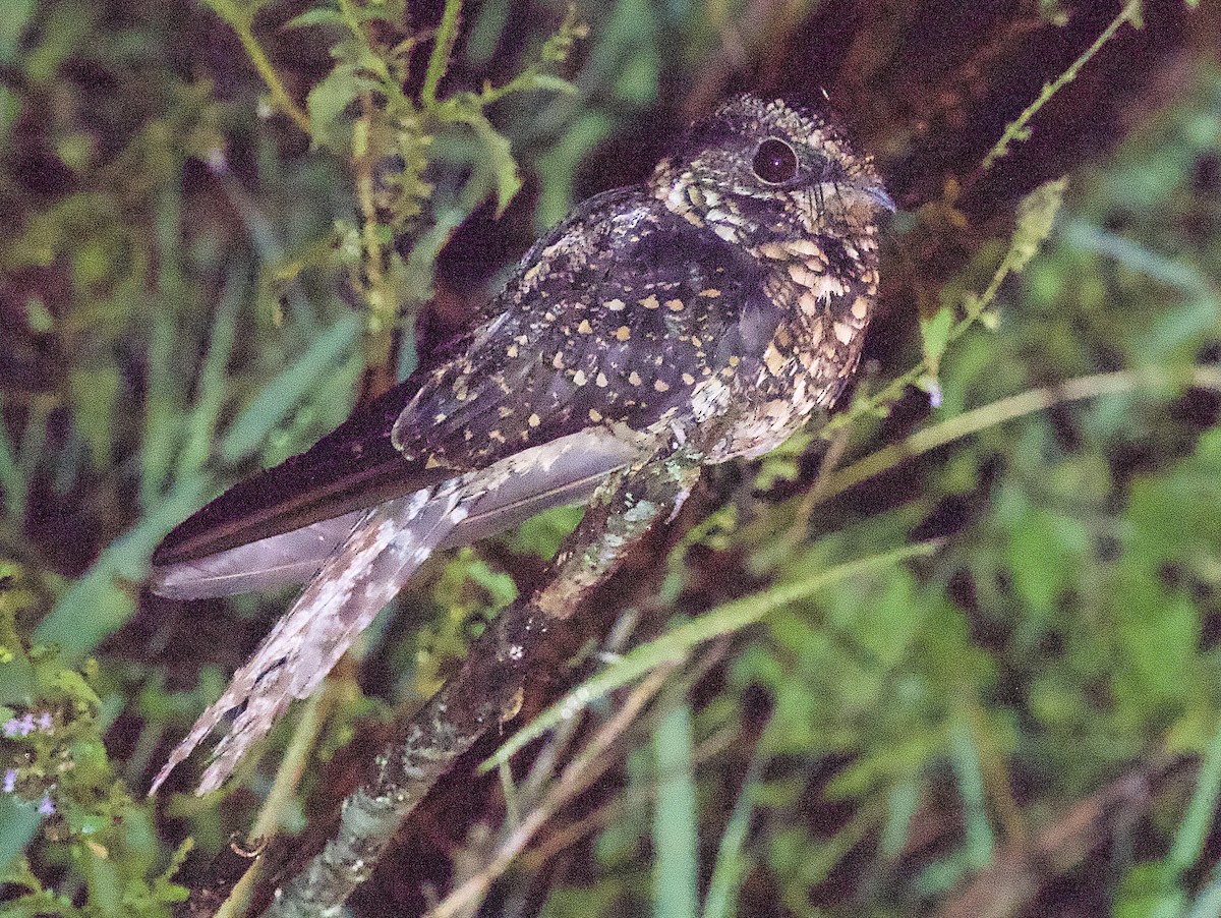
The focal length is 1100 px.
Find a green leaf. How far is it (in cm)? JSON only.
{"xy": [696, 637], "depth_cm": 26.4}
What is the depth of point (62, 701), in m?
0.24
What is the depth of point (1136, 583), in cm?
30.5
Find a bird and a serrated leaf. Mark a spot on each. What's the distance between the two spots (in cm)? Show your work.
Bird: at (560, 392), depth ≈ 23.1 cm
Serrated leaf: at (1036, 221), depth ≈ 25.7 cm
Gap in the image plane ≈ 11.8 cm
Depth gap = 25.7 − 23.1 = 2.6 cm
Total distance = √(gap in the image plane² + depth gap²) = √(11.8² + 2.6²) = 12.1 cm
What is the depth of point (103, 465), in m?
0.28
